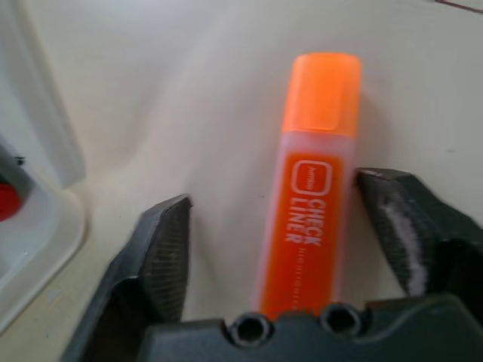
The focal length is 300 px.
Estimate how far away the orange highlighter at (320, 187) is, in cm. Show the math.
Real size: about 2.3 cm
Opposite edges: (275, 182), (350, 191)
Size in the image = sqrt((350 - 275)^2 + (191 - 182)^2) = 76 px
Distance = focal length * real size / size in the image = 300 * 2.3 / 76 = 9.1 cm
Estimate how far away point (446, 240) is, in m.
0.06
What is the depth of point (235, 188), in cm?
11.0
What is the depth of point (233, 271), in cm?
10.0
